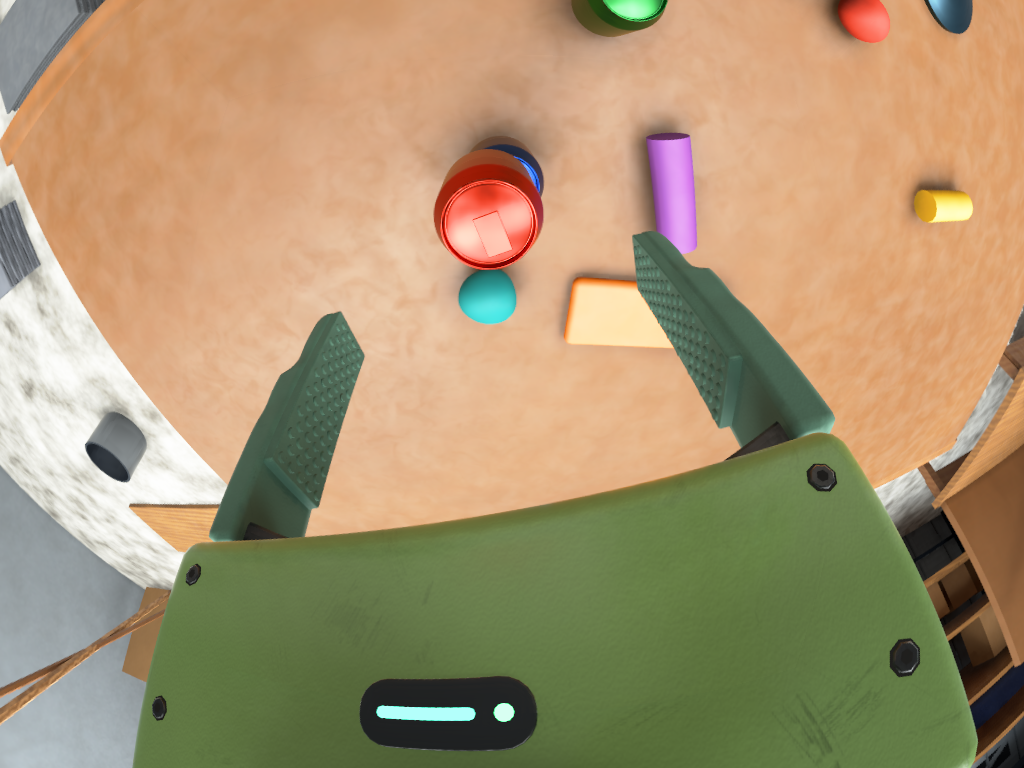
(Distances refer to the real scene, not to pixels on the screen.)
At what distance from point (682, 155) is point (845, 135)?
237 millimetres

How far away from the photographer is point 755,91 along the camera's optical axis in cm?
28.5

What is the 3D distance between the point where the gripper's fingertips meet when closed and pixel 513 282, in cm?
28.4

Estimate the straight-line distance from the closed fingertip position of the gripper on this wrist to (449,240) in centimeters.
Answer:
9.1

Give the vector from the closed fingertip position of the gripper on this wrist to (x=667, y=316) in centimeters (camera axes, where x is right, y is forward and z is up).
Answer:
(5.3, -2.8, -1.1)

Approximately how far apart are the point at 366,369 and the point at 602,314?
0.909 feet

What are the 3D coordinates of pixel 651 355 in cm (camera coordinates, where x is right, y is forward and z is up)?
(16.9, 48.9, 3.5)

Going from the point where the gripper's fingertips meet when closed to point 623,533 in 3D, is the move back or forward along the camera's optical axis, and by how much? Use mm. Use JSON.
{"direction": "back", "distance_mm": 99}

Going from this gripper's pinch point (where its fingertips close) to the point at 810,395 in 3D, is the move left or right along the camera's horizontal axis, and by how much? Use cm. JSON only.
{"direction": "right", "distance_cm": 6.3}

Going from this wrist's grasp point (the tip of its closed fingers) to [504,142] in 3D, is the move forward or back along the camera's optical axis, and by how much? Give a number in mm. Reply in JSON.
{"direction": "forward", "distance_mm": 132}

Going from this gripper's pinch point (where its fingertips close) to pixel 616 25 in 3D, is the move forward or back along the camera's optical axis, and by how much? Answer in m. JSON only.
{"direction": "forward", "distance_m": 0.067}

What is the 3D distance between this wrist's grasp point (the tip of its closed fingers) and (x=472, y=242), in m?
0.088

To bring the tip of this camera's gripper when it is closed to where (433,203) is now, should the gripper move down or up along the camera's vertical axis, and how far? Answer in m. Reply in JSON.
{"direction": "up", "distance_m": 0.136}

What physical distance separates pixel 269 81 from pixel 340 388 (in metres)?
0.338

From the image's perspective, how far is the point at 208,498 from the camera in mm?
2083

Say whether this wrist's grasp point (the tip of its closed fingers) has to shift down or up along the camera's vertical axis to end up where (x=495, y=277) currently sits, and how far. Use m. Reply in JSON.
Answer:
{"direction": "up", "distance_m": 0.068}

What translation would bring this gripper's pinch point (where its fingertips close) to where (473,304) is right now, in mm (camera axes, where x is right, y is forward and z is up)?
(-26, 231, 42)

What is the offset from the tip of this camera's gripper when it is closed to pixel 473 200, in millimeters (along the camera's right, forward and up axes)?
(-11, 59, 64)

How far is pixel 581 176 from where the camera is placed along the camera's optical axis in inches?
13.72

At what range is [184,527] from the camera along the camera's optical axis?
7.441 ft
